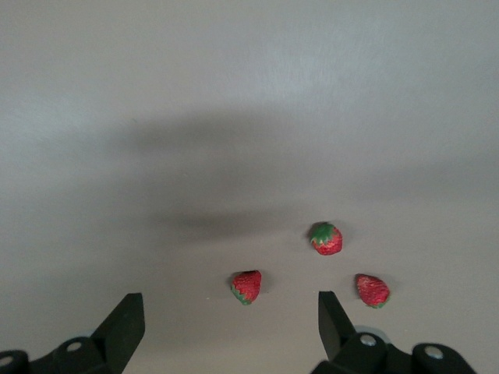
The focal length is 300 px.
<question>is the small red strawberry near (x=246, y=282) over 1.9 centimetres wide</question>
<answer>yes</answer>
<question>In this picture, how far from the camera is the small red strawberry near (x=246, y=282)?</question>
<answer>The camera sees the small red strawberry near (x=246, y=282) at a depth of 33.0 centimetres.</answer>
